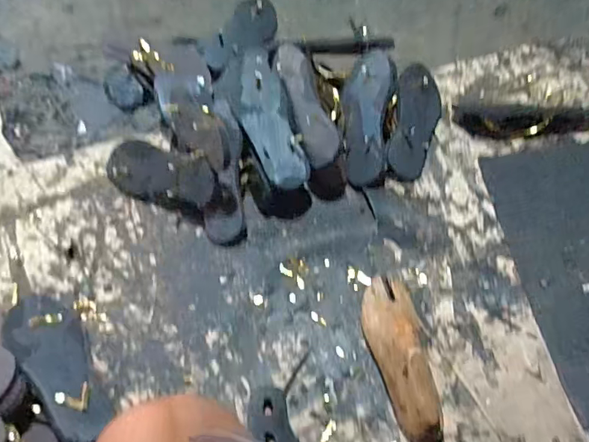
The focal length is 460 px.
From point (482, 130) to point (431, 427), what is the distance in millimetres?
517

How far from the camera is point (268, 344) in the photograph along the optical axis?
0.668m

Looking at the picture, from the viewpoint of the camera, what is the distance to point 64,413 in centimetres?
60.1

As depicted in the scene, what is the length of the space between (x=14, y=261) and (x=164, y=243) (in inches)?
9.36

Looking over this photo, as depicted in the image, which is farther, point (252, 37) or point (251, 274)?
point (252, 37)

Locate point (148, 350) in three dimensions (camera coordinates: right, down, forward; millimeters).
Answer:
(-206, 185, 676)

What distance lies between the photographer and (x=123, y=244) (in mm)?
777

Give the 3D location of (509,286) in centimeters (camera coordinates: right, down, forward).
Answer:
(32.4, 9.9, 67.5)

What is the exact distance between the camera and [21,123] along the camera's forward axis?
37.02 inches

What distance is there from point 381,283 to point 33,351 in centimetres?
48.0

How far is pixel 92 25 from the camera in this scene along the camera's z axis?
108.8cm

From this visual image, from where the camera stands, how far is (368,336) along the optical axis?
64.2cm

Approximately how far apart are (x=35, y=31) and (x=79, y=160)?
435 millimetres

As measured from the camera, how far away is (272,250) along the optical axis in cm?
73.3

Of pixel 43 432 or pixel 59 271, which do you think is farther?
pixel 59 271

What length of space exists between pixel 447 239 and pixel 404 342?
0.215 metres

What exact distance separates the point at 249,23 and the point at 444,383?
0.814 meters

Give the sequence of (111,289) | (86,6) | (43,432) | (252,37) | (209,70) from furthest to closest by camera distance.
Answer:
(86,6), (252,37), (209,70), (111,289), (43,432)

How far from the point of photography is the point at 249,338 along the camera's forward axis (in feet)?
2.212

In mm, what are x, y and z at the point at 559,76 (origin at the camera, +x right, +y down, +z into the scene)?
(515, -280, 864)

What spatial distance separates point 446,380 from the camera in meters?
0.618

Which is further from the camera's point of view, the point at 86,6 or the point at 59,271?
the point at 86,6

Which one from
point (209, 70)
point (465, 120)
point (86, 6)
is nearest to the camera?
point (465, 120)
